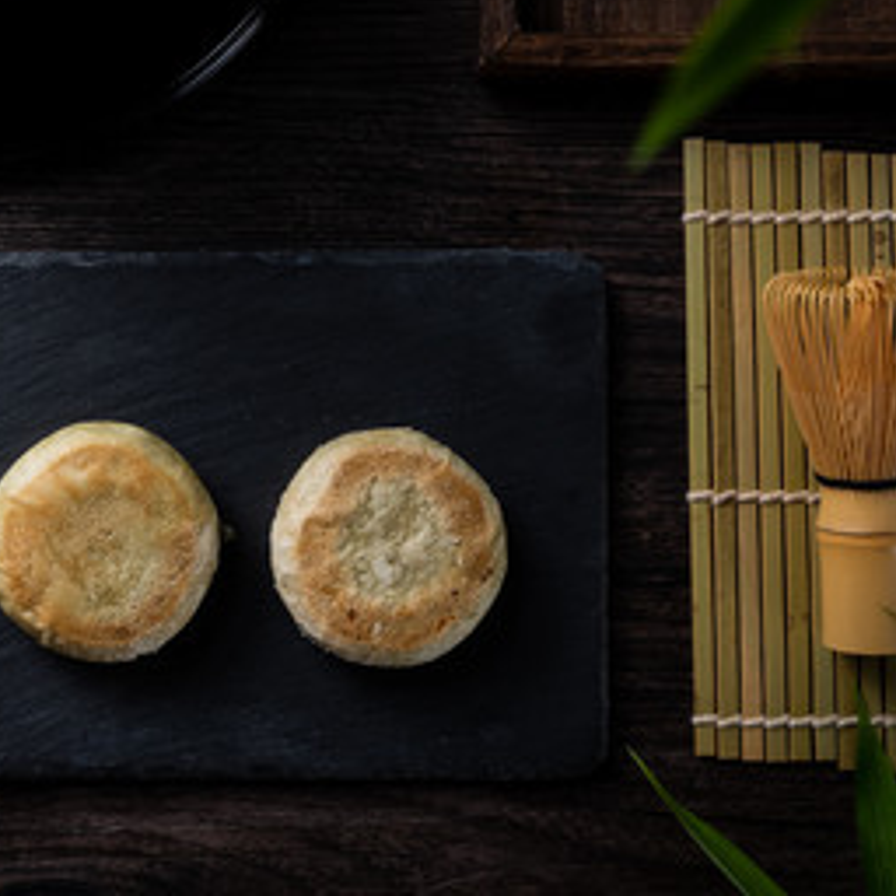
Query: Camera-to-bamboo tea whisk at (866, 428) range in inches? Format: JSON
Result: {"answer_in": 25.0}
